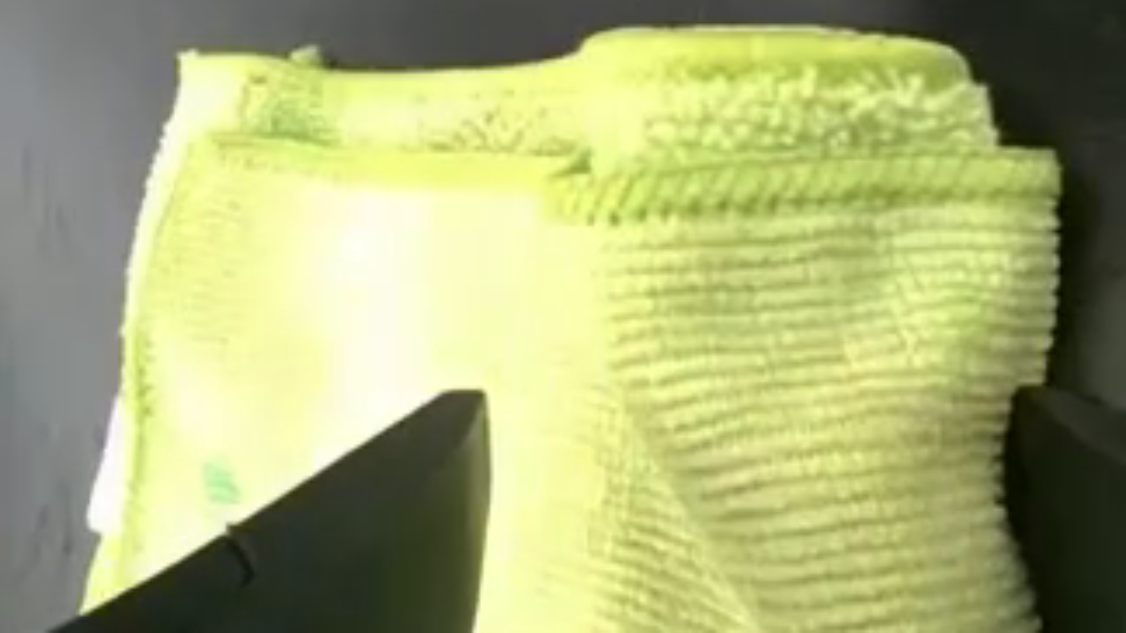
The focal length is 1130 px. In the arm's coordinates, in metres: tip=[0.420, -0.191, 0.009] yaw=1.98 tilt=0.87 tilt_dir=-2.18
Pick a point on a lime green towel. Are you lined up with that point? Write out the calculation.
Lime green towel: at (689, 234)
Where the gripper would land if lowered straight down: (759, 446)
Offset right in the image: about 0.002 m
Offset up in the image: about 0.015 m
Image right, in the arm's axes = (cos(yaw), sin(yaw)) = (cos(1.98), sin(1.98)) = (-0.398, 0.917)
Image up, in the arm's axes = (-sin(yaw), cos(yaw)) = (-0.917, -0.398)
Move = offset right * image right + offset up * image up = 0.002 * (-0.398, 0.917) + 0.015 * (-0.917, -0.398) = (-0.015, -0.004) m
Goal = tip + move = (0.420, -0.191) + (-0.015, -0.004) = (0.405, -0.195) m
Distance to move = sqrt((-0.015)^2 + (-0.004)^2) = 0.016 m
Lined up (within 0.02 m)? 0.016 < 0.02, so yes
